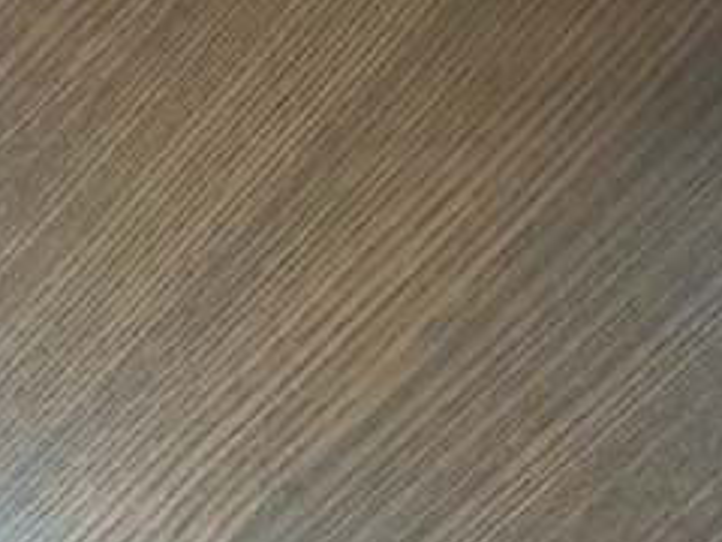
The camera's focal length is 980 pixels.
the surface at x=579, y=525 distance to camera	9 inches
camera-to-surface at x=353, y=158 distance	9 inches
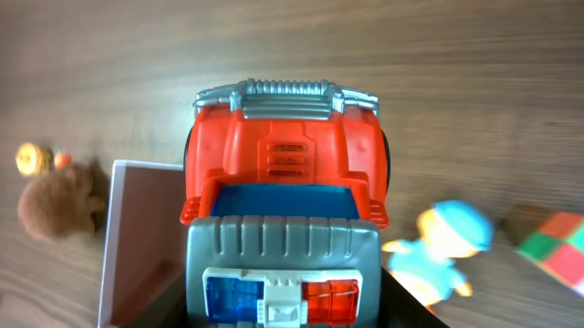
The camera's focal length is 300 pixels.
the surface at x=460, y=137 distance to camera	12 inches
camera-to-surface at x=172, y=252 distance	16 inches
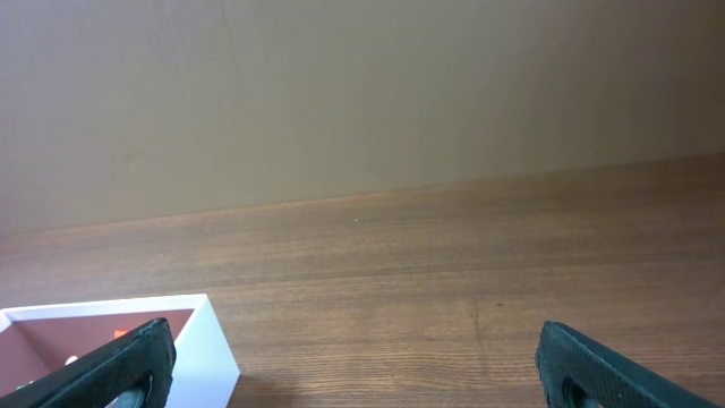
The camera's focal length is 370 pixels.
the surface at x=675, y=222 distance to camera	17 inches
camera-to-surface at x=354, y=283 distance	16 inches
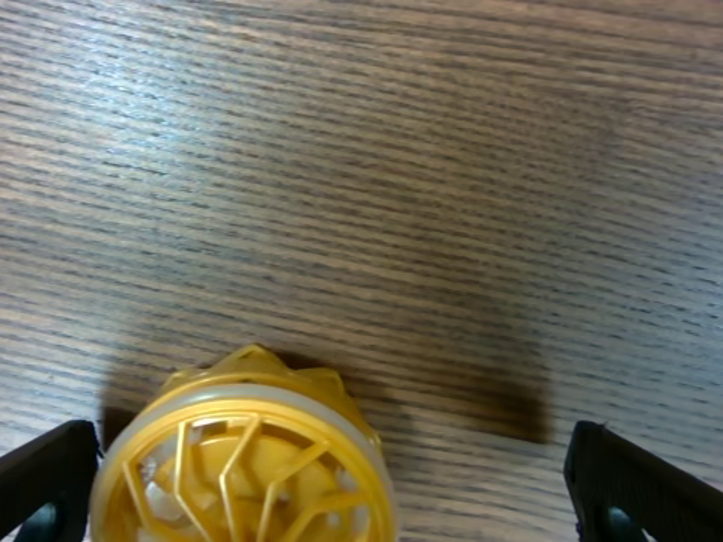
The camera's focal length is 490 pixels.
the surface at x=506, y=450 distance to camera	4 inches
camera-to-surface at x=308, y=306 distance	4 inches
